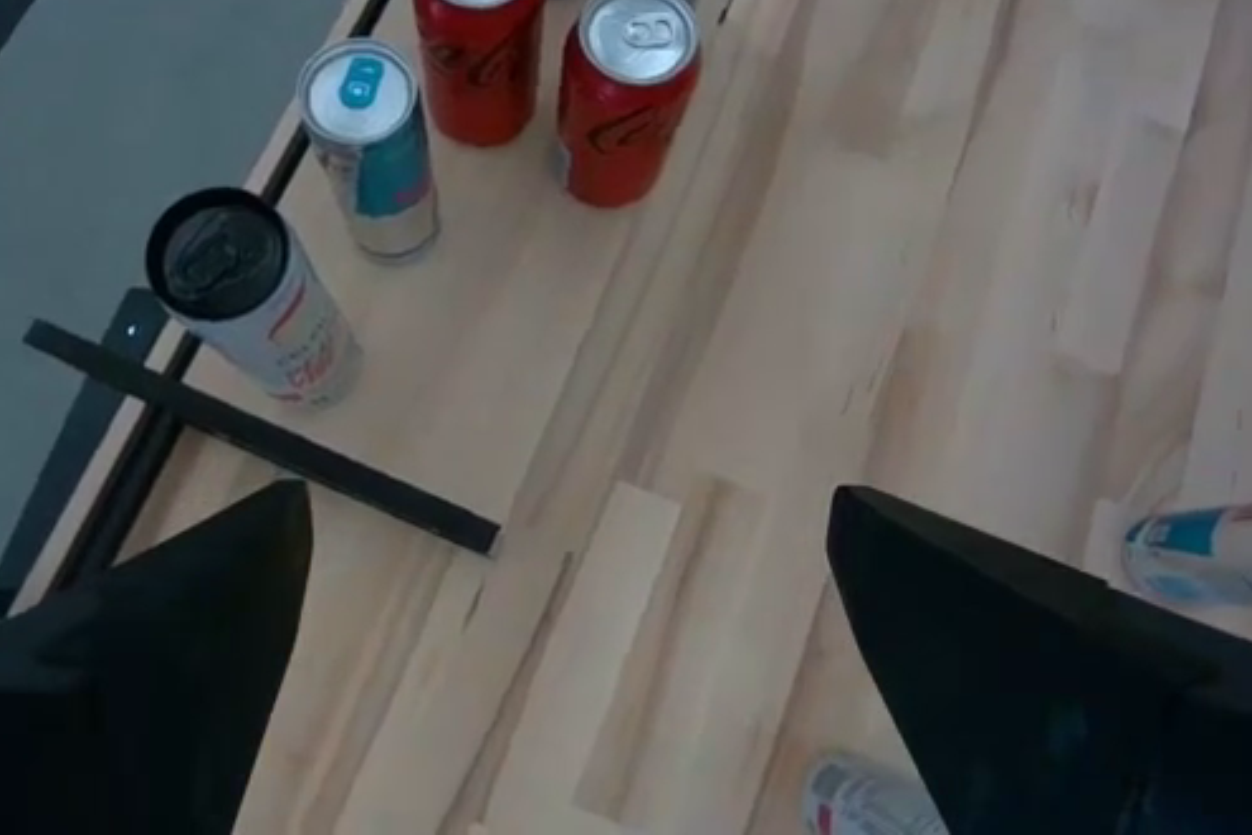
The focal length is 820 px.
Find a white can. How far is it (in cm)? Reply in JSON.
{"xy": [1230, 555], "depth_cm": 40.9}
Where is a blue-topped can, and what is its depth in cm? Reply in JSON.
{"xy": [357, 84], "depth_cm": 35.0}
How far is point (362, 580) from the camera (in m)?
0.473
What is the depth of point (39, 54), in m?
1.490
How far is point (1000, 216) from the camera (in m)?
0.537
